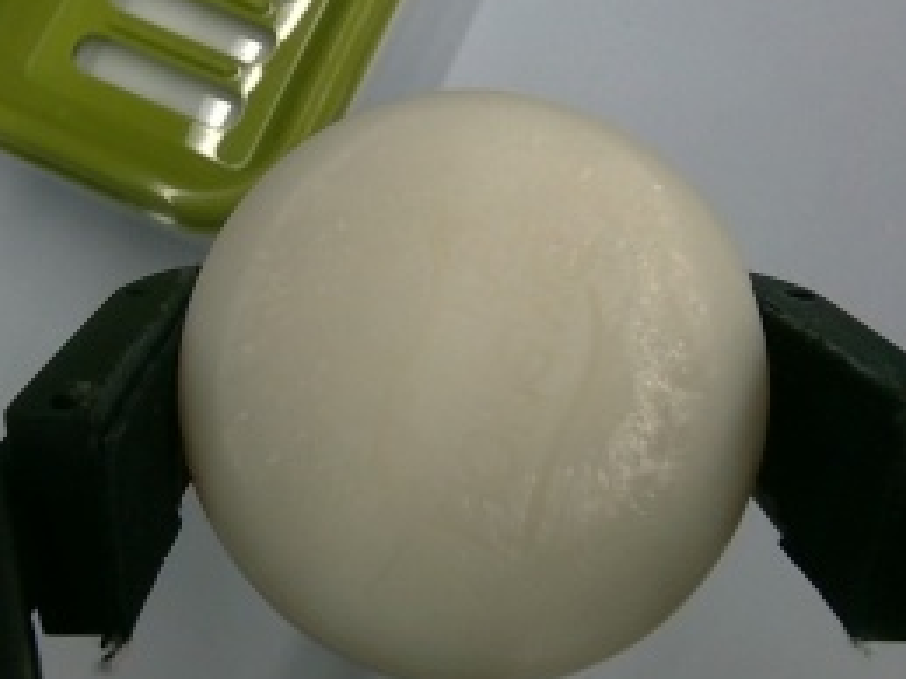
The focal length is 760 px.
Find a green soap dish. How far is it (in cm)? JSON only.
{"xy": [141, 5], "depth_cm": 17.7}
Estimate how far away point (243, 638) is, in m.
0.163
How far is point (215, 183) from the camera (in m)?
0.144
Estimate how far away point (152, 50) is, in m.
0.174
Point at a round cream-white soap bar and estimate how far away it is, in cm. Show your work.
Position in the image: (477, 365)
Edges: (183, 390), (764, 390)
Span in pixels = 764 − 183 = 581 px
True span ≈ 5.9 cm
Distance = focal length × true span ÷ span in pixels = 760 × 5.9 ÷ 581 = 7.7 cm
